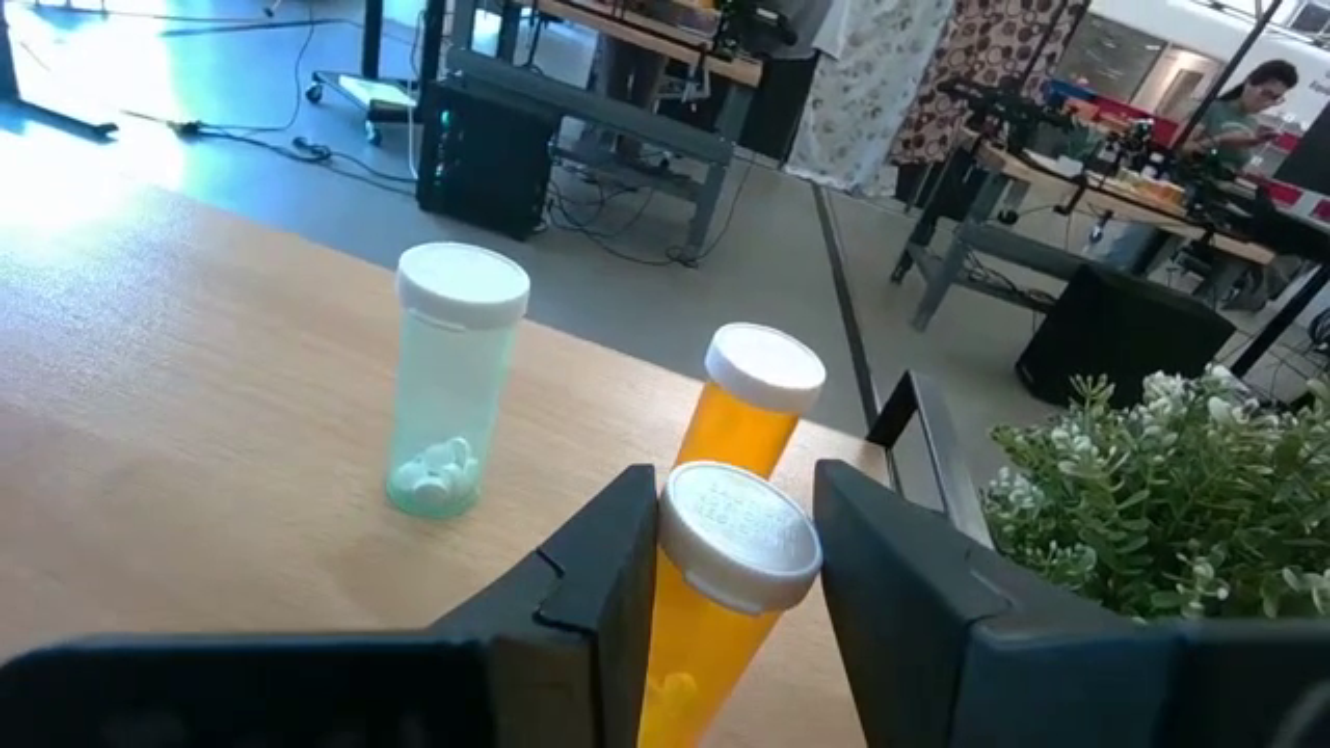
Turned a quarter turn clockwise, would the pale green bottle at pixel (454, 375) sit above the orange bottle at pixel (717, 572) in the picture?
yes
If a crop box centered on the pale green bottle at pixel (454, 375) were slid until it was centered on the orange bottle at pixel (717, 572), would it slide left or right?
right
